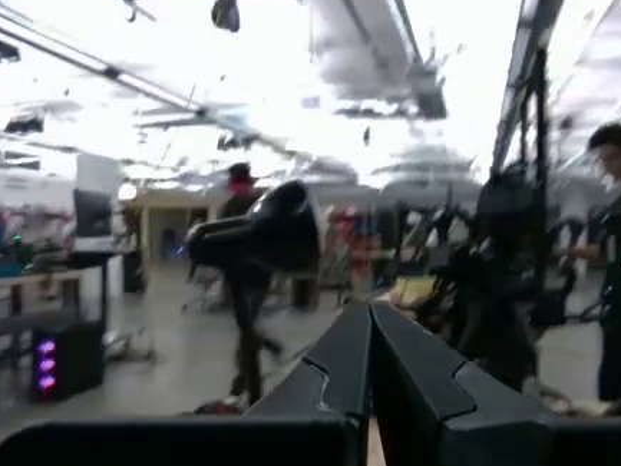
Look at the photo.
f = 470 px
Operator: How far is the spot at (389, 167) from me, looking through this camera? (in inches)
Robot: 212.8 inches
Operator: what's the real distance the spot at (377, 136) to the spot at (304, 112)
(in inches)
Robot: 35.9 inches
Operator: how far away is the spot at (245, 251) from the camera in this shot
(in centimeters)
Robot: 56.7 centimeters
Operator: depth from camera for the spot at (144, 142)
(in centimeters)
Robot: 546.4 centimeters
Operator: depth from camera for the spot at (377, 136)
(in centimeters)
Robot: 543.1 centimeters
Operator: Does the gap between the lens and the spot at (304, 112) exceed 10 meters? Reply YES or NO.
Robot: NO
